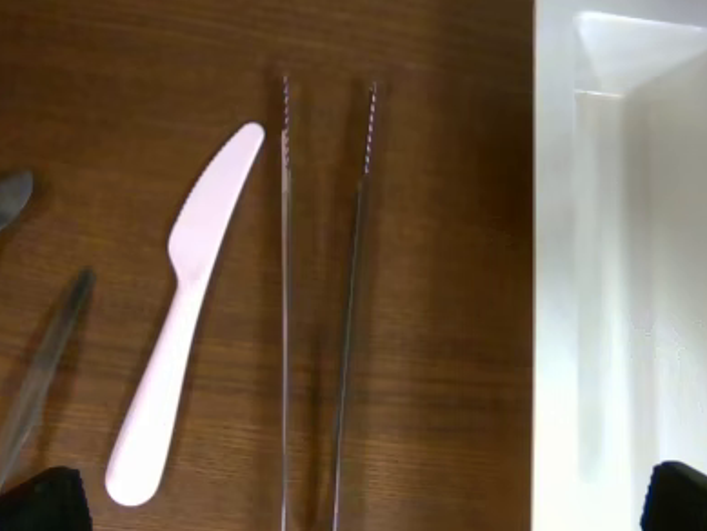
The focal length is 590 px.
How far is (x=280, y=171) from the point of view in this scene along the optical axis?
27.6 centimetres

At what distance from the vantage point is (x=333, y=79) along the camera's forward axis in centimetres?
28.9

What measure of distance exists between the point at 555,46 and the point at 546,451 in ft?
0.535

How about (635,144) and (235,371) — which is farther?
(635,144)

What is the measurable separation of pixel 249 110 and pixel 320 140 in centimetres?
3.6

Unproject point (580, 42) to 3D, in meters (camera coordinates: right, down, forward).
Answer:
(0.102, -0.100, 0.265)

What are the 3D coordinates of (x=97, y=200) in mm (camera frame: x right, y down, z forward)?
(-114, -28, 266)

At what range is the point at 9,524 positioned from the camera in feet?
0.249

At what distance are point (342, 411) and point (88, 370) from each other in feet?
0.358

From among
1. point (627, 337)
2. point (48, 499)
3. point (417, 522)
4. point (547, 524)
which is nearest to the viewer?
point (48, 499)

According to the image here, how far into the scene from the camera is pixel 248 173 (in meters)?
0.275

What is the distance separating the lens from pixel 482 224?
0.279 meters

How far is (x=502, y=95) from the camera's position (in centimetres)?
29.5

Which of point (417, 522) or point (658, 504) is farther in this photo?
point (417, 522)

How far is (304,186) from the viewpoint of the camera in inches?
10.85

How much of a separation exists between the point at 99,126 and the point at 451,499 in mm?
229

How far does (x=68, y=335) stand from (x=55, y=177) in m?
0.071

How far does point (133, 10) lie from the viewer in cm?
28.8

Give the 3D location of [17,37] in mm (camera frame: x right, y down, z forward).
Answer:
(-155, -105, 280)

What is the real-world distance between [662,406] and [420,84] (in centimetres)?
19.0

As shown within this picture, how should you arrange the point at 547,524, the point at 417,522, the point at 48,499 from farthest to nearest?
the point at 417,522
the point at 547,524
the point at 48,499

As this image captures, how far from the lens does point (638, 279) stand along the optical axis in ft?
0.916

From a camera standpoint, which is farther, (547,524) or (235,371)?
(235,371)
